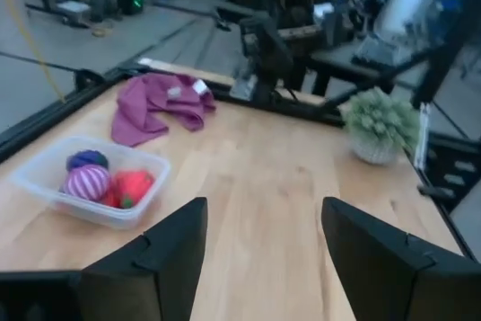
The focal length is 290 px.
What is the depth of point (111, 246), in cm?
35.8
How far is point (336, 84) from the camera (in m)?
1.031
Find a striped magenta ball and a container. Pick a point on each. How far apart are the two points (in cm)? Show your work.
Striped magenta ball: pixel (88, 182), depth ≈ 35.4 cm
Container: pixel (39, 176), depth ≈ 38.8 cm
Gap in the image plane ≈ 8.4 cm
Depth gap = 38.8 − 35.4 = 3.4 cm
Straight-line distance = √(gap in the image plane² + depth gap²) = √(8.4² + 3.4²) = 9.1 cm
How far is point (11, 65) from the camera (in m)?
2.622
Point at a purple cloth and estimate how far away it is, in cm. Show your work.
Position in the image: (153, 93)
Opposite edges: (114, 116), (210, 92)
Size in pixels = √((210 − 114)² + (116 − 92)²) = 99 px
Actual size ≈ 21.5 cm
Depth = focal length × actual size / size in pixels = 290 × 21.5 / 99 = 63.0 cm
